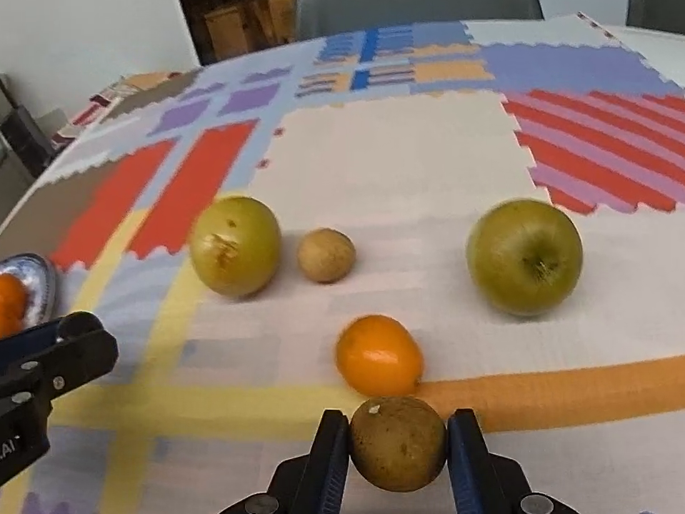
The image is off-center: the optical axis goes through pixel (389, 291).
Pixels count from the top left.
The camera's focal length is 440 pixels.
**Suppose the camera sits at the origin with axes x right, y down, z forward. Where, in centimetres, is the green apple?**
(4.7, -1.8, 16.1)

